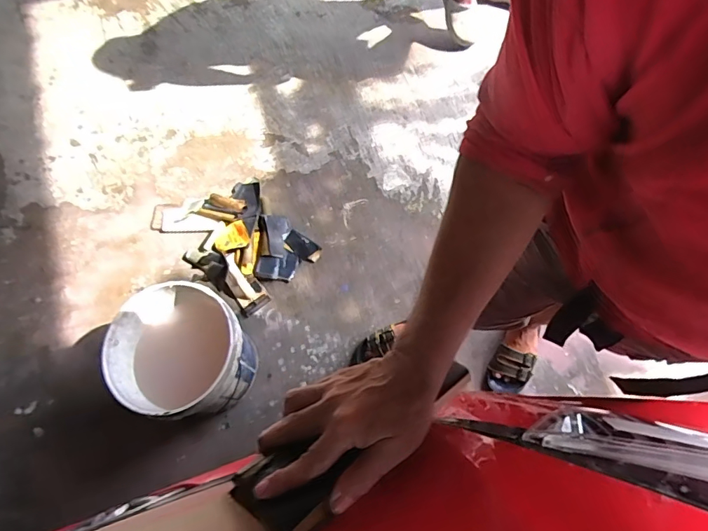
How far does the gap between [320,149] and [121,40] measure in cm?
93.1

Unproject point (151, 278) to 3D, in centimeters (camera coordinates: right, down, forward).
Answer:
(-63.5, 4.1, 142.6)

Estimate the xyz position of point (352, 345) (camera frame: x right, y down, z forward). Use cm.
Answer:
(-0.3, 23.1, 132.2)

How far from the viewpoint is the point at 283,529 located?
1.158 feet

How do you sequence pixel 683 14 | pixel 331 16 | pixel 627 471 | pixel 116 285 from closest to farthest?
pixel 683 14 < pixel 627 471 < pixel 116 285 < pixel 331 16

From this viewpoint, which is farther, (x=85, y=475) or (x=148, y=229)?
(x=148, y=229)

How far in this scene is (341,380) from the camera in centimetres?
41.4

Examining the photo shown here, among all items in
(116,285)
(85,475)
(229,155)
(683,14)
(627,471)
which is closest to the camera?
(683,14)

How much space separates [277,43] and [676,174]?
1.72m

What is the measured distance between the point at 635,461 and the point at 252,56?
1.74 metres

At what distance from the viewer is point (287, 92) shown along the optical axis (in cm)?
165.2

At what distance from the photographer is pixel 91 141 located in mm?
1612

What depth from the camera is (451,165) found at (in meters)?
1.53

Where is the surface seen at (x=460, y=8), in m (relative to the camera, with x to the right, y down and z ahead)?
(0.376, -0.913, 1.617)

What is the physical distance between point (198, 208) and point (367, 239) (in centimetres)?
54.8

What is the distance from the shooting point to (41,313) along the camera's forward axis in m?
1.40

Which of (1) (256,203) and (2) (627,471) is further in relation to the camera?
(1) (256,203)

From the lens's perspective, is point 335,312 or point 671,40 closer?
point 671,40

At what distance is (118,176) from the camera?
5.124ft

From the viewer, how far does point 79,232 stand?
4.888ft

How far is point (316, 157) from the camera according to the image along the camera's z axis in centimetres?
155.3

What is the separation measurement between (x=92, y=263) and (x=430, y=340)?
4.418 feet

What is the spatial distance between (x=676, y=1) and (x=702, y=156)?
2.96 inches
